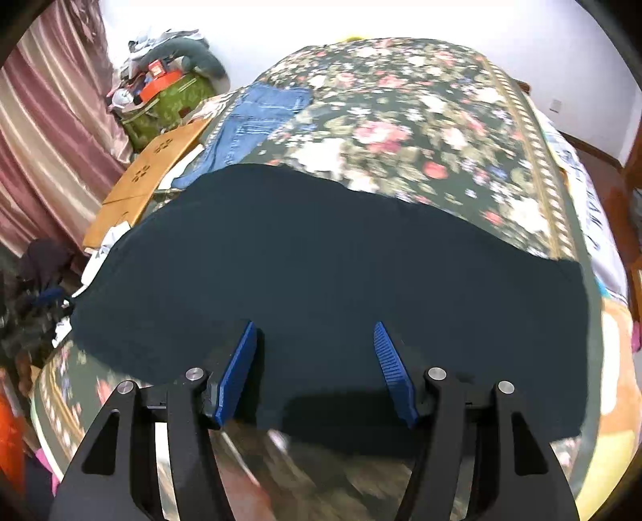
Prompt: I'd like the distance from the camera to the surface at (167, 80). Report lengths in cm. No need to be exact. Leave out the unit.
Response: 95

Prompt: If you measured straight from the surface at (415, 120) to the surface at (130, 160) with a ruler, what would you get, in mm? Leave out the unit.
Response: 1752

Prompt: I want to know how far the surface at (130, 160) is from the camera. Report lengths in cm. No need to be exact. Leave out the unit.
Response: 122

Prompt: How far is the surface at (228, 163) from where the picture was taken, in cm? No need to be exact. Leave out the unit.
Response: 43

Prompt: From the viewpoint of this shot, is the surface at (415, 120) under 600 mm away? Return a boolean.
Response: True

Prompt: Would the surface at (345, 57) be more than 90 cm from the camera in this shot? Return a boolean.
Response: False

